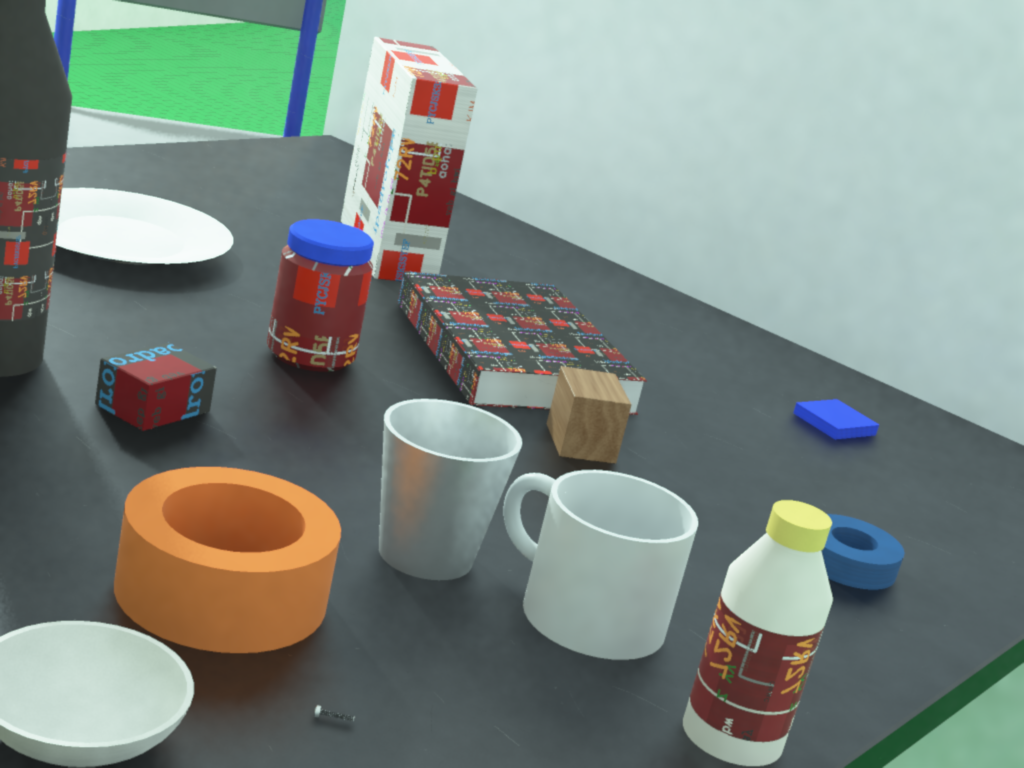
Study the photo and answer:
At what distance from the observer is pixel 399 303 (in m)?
1.338

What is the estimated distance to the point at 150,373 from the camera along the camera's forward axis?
3.331 feet

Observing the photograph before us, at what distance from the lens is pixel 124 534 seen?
2.664 feet

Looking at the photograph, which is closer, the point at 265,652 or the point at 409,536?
the point at 265,652

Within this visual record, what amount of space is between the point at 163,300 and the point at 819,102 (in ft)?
2.020

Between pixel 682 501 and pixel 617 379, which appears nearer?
pixel 682 501

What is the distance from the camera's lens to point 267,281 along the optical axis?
1.323m

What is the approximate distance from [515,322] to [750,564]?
520 millimetres

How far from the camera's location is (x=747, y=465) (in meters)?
1.177

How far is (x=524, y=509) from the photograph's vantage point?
3.369 ft

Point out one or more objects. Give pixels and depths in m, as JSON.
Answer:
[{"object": "box", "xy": [408, 156], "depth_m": 1.350}]

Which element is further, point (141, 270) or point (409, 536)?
point (141, 270)

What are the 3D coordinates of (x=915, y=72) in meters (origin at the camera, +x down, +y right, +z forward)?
(-0.270, 0.350, 1.362)

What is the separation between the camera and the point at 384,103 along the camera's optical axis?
140.4 cm

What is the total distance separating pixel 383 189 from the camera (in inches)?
54.43

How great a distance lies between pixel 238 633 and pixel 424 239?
0.645 metres

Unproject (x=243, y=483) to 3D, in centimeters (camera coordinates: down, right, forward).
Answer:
(5.5, -14.9, 87.1)

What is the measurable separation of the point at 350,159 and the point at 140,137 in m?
0.808
